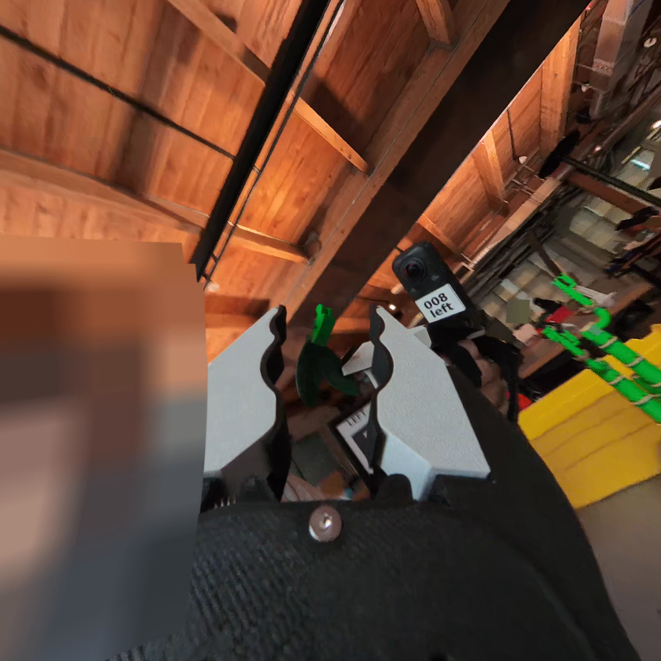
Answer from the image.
The distance between the lens and the point at (646, 458) is 0.3 meters.
Relative to the camera, the point at (400, 126) sits at a depth of 2.9 meters.
In this photo, of the point at (497, 72) and the point at (24, 61), the more distant one is the point at (497, 72).
Between the point at (155, 175) and the point at (76, 118), the object deeper in the scene is the point at (155, 175).
